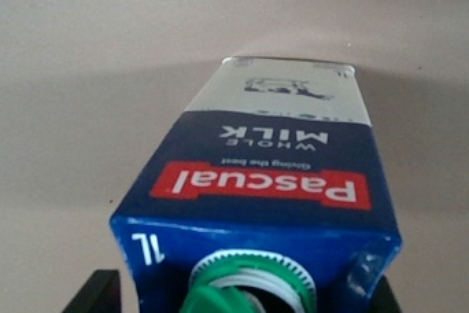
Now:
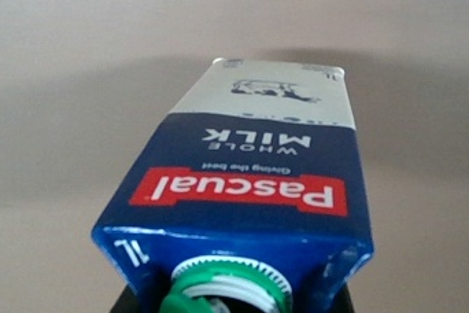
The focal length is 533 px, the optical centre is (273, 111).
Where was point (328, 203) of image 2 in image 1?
moved
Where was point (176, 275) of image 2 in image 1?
moved
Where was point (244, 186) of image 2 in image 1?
moved
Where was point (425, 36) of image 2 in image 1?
out of view
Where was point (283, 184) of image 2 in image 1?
moved
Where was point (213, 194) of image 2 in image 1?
moved
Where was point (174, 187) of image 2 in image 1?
moved
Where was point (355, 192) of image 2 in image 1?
moved
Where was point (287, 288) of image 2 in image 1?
moved
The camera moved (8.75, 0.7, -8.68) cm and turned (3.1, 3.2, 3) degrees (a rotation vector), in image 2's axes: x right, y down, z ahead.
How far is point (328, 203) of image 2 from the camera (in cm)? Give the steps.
In image 1: it moved, so can't triangulate
Depth ~ 13.9 cm
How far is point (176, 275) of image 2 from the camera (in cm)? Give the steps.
In image 1: it moved, so can't triangulate
Depth ~ 12.9 cm
